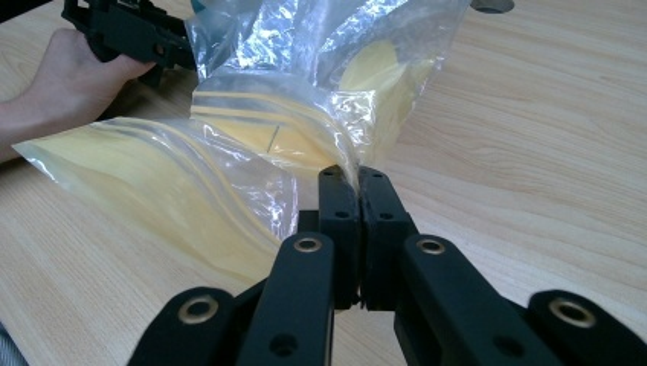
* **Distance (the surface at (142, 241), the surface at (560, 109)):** 33.8cm
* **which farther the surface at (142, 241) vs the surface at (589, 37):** The surface at (589, 37)
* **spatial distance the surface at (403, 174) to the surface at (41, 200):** 28.0cm
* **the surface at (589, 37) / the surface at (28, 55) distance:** 62.1cm
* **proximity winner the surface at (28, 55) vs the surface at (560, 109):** The surface at (560, 109)
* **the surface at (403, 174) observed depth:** 24.3cm
